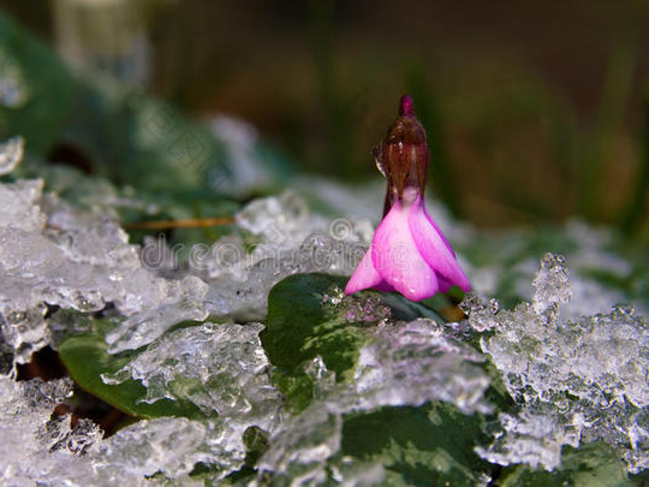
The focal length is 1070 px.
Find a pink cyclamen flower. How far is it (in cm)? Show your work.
Location: (406, 223)
Edges: (404, 98), (414, 300)
Size in the image = √((414 − 404)² + (300 − 98)²) = 202 px
Real size ≈ 2.0 cm
Depth = focal length × real size / size in the image = 1070 × 2.0 / 202 = 10.6 cm
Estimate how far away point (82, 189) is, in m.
0.147
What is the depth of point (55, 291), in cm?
11.4
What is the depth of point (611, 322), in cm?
10.5
